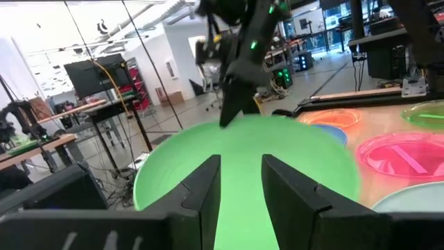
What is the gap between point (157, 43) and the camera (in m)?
6.01

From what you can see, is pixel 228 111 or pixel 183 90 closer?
pixel 228 111

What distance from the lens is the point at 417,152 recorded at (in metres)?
0.39

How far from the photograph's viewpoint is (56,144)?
2.23 meters

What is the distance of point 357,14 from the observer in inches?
43.17

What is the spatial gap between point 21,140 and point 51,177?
622mm

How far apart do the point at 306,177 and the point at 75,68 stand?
315.6 centimetres

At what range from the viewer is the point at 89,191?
2291 mm

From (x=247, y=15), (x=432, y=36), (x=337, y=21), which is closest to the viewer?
(x=247, y=15)

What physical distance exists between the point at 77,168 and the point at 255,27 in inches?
100.22

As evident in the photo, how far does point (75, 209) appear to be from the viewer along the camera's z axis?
2.20 m

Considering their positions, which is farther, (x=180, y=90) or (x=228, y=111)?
(x=180, y=90)

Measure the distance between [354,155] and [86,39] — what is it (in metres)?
5.50

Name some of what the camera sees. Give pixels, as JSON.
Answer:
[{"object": "light green plate", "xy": [242, 159]}]

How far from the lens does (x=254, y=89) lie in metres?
0.35

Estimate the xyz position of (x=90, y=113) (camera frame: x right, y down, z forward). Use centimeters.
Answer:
(-162.1, -16.6, 271.3)

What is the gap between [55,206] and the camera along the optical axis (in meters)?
2.07

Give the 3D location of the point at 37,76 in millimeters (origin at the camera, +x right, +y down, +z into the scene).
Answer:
(-3337, -900, 3970)
